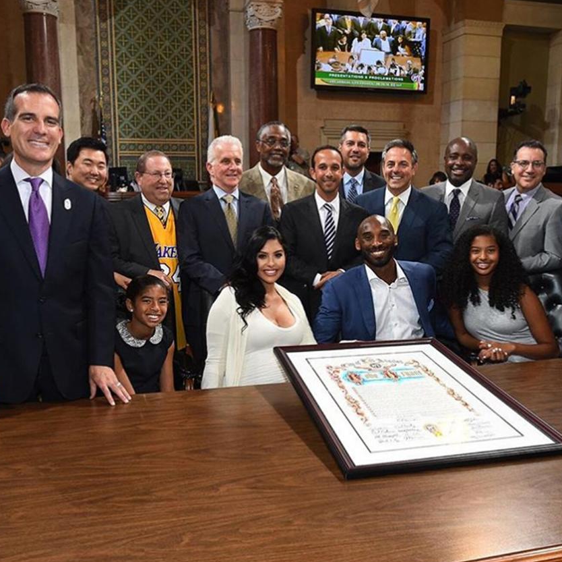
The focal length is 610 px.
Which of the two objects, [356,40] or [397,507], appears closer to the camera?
[397,507]

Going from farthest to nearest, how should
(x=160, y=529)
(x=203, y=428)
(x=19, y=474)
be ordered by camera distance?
(x=203, y=428) > (x=19, y=474) > (x=160, y=529)

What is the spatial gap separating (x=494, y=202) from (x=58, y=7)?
279 inches

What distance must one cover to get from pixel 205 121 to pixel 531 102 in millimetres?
6214

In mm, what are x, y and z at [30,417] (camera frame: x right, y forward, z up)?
(-683, 1662, -373)

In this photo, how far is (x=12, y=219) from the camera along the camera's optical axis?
1.94 m

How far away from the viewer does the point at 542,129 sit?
11389mm

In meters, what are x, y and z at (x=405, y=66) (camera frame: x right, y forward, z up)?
(2.04, 10.03, 3.52)

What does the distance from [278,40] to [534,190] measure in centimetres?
680

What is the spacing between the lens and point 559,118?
36.5ft

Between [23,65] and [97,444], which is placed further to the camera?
[23,65]

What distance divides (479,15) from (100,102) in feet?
20.8

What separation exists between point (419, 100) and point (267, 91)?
320cm

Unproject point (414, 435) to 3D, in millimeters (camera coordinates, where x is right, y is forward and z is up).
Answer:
(307, 1401, -357)

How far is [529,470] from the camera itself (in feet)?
4.31

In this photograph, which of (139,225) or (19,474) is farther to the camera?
(139,225)

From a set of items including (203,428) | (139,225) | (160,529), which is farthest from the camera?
(139,225)

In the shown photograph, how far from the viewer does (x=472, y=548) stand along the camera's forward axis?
104 cm

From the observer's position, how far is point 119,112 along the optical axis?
30.8 ft

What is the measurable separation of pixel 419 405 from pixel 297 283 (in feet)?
6.53

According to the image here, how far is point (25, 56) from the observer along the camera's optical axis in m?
7.95

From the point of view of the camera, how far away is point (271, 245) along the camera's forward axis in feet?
9.06

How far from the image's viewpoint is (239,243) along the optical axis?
336 cm
